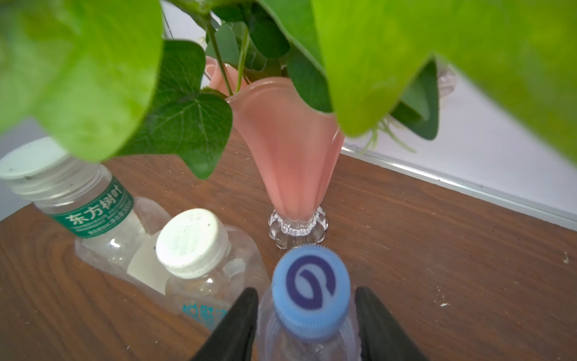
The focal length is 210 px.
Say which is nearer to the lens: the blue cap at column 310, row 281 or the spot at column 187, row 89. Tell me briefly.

The blue cap at column 310, row 281, I think.

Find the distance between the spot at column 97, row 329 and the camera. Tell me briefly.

25.4 cm from the camera.

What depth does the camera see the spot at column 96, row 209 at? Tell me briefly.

14.8 cm from the camera.

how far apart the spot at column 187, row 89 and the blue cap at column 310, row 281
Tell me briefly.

Somewhere around 10.8 cm.

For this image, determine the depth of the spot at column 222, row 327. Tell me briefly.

Estimated at 6.8 cm.

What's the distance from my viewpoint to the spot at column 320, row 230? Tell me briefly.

31.4 cm, roughly.

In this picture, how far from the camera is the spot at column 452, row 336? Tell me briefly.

That's 22.7 cm.

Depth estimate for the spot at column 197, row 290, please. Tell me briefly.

Roughly 15.6 cm.

